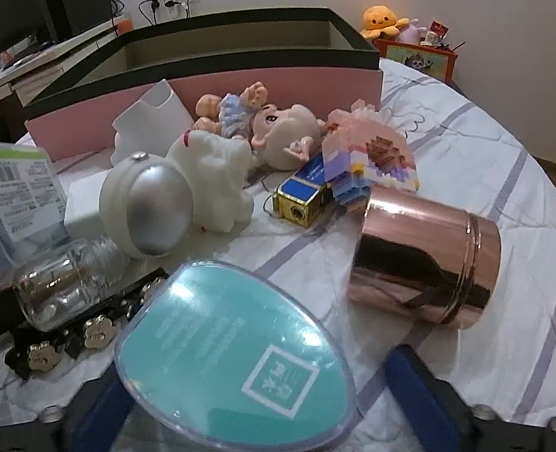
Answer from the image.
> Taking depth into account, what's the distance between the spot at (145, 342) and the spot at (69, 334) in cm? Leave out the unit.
5.7
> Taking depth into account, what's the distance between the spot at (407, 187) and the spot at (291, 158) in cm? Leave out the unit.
6.5
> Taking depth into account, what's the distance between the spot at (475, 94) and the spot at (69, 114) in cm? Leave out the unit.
164.5
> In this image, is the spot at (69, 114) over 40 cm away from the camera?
Nope
